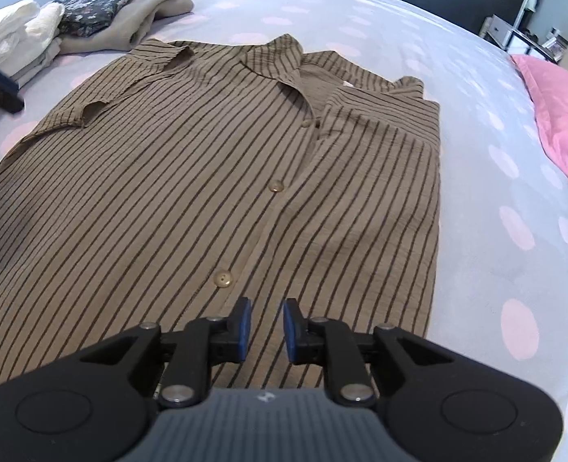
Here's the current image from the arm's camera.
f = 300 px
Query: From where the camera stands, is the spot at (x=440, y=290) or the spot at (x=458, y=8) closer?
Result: the spot at (x=440, y=290)
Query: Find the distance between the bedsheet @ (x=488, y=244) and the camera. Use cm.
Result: roughly 30.0 cm
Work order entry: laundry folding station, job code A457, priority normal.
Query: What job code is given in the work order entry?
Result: A457
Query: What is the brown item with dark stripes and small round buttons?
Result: A striped shirt
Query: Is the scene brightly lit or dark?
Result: Brightly lit
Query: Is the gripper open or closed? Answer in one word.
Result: Open
